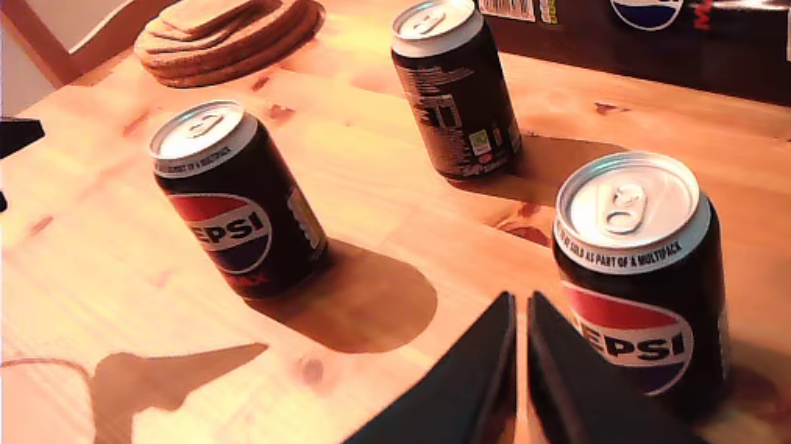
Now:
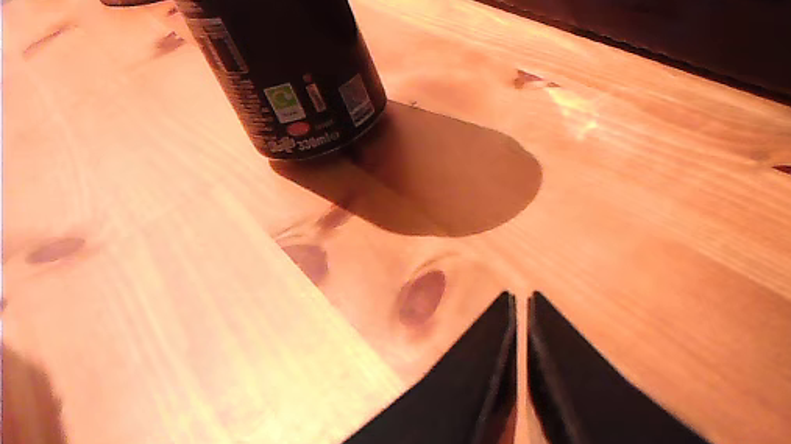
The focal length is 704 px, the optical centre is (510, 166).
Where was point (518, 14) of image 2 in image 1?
[570, 65]
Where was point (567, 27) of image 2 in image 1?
[614, 71]
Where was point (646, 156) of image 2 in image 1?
[712, 145]
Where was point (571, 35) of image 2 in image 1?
[619, 76]
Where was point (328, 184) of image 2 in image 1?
[508, 191]
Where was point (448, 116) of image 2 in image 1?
[564, 138]
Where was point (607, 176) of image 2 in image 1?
[694, 159]
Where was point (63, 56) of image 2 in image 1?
hidden
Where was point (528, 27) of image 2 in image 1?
[583, 73]
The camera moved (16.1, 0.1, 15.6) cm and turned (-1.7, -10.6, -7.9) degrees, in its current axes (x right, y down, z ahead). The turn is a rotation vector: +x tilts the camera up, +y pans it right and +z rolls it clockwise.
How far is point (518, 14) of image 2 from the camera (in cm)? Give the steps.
Match in image 1: (570, 65)
Lens distortion: small
Without the rotation = (570, 65) rotated by (1.7, 10.6, 7.9) degrees = (721, 58)
Shift in x = 721 - 518 = 203 px
Pixels from centre = 721 - 510 = 211 px
Depth = (focal length * move right - pixels from centre * move ahead) / shift = (704 * 16.1 - 211 * 15.6) / 203 = (11334.4 - 3291.6) / 203 = 8042.8 / 203 = 39.6 cm
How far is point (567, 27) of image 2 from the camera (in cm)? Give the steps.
Match in image 1: (614, 71)
Lens distortion: small
Without the rotation = (614, 71) rotated by (1.7, 10.6, 7.9) degrees = (767, 70)
Shift in x = 767 - 567 = 200 px
Pixels from centre = 767 - 510 = 257 px
Depth = (focal length * move right - pixels from centre * move ahead) / shift = (704 * 16.1 - 257 * 15.6) / 200 = (11334.4 - 4009.2) / 200 = 7325.2 / 200 = 36.6 cm
